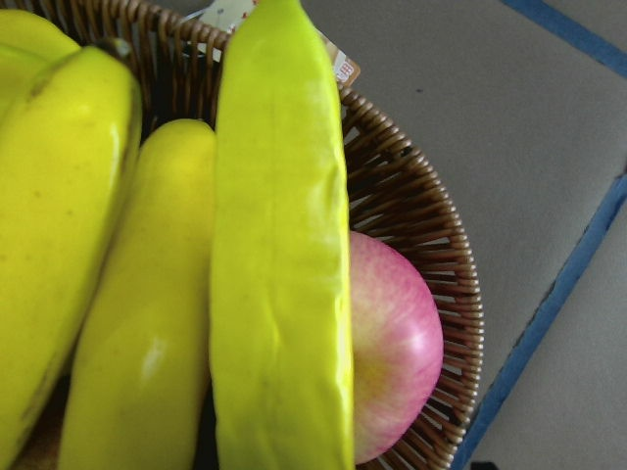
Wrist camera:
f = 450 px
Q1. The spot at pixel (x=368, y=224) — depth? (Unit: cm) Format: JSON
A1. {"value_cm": 19.9}

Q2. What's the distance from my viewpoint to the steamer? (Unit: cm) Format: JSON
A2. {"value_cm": null}

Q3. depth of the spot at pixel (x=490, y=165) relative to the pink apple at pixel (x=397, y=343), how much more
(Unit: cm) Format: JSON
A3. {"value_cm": 8.1}

